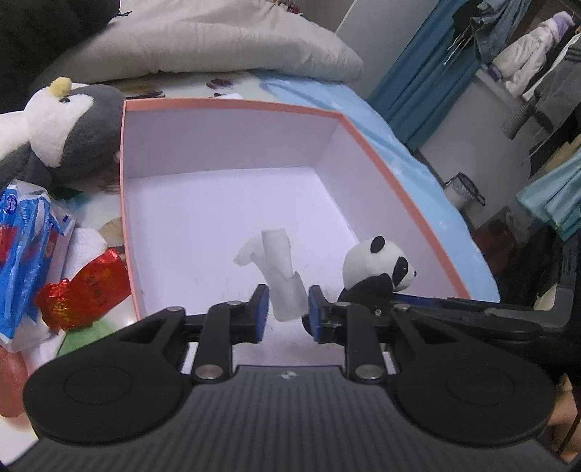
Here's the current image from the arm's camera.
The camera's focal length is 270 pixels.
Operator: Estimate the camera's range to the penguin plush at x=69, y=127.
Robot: Around 19.8 cm
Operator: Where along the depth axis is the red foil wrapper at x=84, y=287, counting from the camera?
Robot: Around 18.3 cm
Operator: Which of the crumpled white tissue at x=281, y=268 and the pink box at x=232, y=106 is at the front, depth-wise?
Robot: The crumpled white tissue
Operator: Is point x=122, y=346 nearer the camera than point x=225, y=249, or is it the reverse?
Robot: Point x=122, y=346
